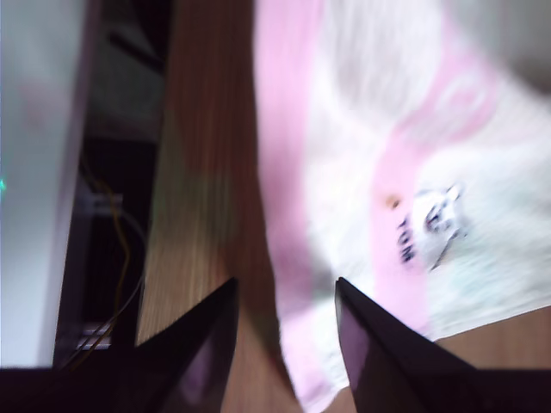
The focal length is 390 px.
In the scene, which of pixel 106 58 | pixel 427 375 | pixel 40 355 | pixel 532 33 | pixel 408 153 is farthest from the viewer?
pixel 106 58

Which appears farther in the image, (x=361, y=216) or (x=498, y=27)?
(x=498, y=27)

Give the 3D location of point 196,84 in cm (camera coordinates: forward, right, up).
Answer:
(16.7, -3.6, 5.3)

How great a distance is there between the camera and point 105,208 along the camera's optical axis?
725 mm

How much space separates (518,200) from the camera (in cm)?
17.7

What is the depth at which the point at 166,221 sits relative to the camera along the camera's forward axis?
5.98 inches

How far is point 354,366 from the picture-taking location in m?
0.109

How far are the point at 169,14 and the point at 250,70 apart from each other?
0.142 ft

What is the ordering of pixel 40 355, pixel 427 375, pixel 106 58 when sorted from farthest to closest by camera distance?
pixel 106 58
pixel 40 355
pixel 427 375

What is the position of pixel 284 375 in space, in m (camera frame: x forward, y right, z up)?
(0.148, 0.001, -0.063)

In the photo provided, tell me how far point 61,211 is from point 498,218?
7.15 inches

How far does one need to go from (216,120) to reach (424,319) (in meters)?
0.119

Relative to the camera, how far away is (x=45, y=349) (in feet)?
0.462

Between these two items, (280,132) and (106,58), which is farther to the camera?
(106,58)

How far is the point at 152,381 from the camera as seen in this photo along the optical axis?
0.217 ft

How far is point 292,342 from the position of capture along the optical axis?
14.9cm

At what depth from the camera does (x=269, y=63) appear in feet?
0.547

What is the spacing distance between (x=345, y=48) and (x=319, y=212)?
0.240 feet

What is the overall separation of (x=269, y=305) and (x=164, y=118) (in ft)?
0.286

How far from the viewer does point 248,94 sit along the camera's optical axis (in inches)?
6.73

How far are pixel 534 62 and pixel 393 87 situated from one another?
8.3 cm

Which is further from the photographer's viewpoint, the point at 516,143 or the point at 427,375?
the point at 516,143

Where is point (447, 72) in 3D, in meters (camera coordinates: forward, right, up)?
(0.176, 0.075, 0.061)
